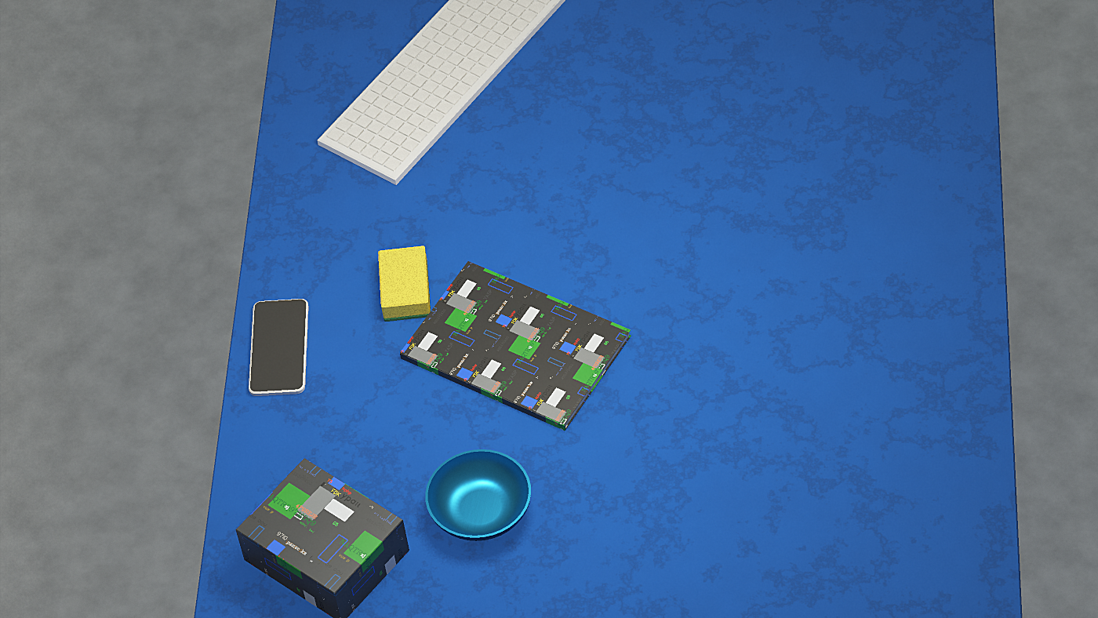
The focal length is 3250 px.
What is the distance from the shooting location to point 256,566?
12.742 feet

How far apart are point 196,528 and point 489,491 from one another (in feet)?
4.010

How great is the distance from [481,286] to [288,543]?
0.468 m

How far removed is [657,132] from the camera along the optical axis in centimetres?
425.1

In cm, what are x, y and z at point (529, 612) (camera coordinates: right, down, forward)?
(-2.3, 35.6, 382.0)

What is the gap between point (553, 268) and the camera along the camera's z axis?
4.128 m

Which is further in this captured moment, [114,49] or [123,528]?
[114,49]

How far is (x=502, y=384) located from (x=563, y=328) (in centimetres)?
11.2

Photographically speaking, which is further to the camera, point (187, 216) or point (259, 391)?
point (187, 216)

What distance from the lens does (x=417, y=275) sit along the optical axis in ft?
13.444

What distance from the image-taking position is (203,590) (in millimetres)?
3876

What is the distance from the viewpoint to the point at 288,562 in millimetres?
3809

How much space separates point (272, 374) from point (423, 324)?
19.9 centimetres

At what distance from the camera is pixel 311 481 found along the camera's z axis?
3876 mm

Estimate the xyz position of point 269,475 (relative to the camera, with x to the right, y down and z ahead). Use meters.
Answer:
(-0.342, 0.204, 3.969)

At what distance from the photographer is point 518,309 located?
4077 millimetres

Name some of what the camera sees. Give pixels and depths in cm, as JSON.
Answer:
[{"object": "bowl", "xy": [478, 495], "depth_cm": 392.2}, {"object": "book", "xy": [516, 345], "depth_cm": 404.3}]
